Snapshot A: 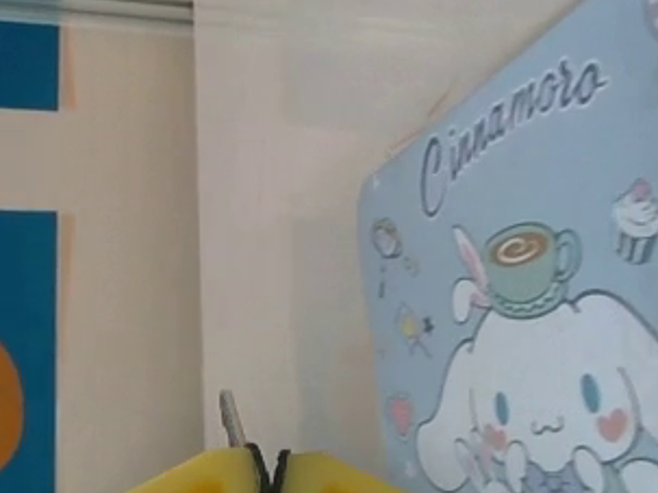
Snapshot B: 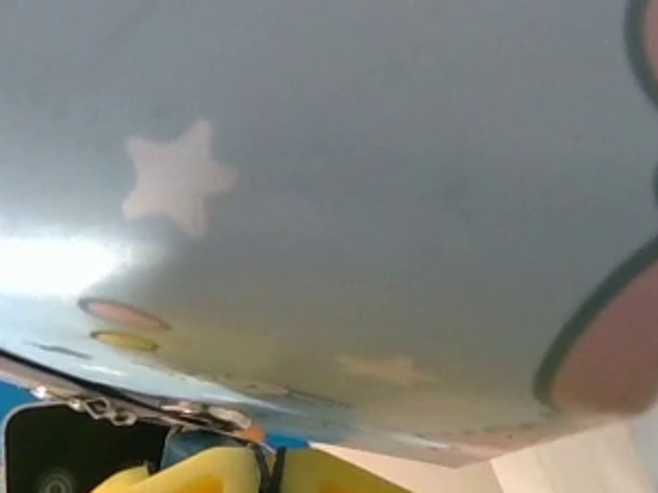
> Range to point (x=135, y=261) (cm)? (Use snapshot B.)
approximately 4.5 cm
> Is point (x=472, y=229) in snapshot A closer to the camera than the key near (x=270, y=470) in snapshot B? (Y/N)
N
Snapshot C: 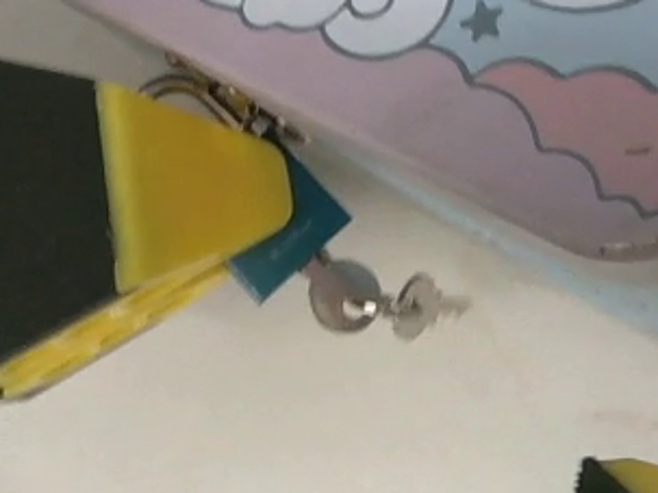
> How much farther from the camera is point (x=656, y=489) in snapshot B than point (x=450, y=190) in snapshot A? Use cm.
4.1 cm
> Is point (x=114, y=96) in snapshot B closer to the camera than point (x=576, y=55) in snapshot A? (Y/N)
Y
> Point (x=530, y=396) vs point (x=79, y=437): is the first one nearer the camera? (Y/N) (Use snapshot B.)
Y
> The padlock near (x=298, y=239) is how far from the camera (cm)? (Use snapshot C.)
approximately 16.1 cm
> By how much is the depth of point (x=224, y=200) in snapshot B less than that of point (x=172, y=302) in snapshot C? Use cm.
11.7 cm
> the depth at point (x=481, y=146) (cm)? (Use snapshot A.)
approximately 22.7 cm
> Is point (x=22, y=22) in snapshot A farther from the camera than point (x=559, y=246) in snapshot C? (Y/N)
Y
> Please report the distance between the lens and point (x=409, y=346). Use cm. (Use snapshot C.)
approximately 21.3 cm
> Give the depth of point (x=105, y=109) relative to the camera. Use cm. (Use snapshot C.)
approximately 13.6 cm
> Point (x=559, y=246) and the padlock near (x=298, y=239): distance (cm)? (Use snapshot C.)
approximately 5.8 cm
